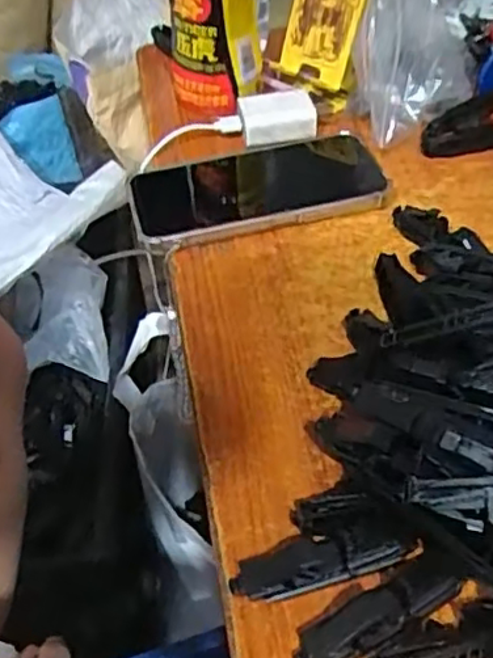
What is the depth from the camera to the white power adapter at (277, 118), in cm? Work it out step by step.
Edge pixels: (241, 124), (317, 112)
Actual span parallel to the image plane: about 5.7 cm
Span in pixels = sqrt((317 - 241)^2 + (124 - 112)^2) = 77 px
Focal length: about 740 px
Depth = focal length * actual span / span in pixels = 740 * 5.7 / 77 = 54.8 cm
